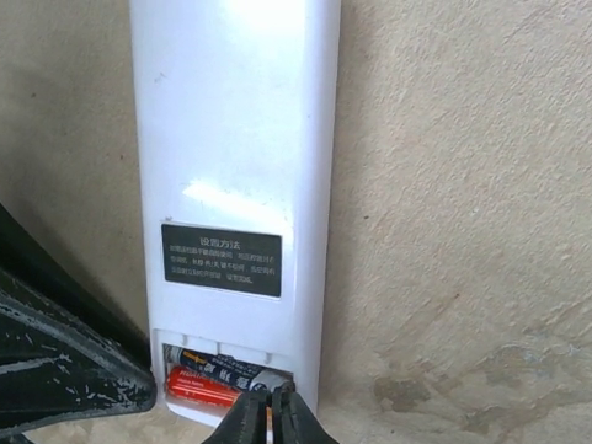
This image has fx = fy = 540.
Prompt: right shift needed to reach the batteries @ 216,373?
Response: nope

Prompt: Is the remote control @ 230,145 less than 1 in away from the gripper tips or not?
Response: nope

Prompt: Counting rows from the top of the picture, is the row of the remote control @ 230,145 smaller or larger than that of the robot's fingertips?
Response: smaller

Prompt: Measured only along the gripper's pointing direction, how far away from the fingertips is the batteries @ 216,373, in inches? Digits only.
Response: 0.5

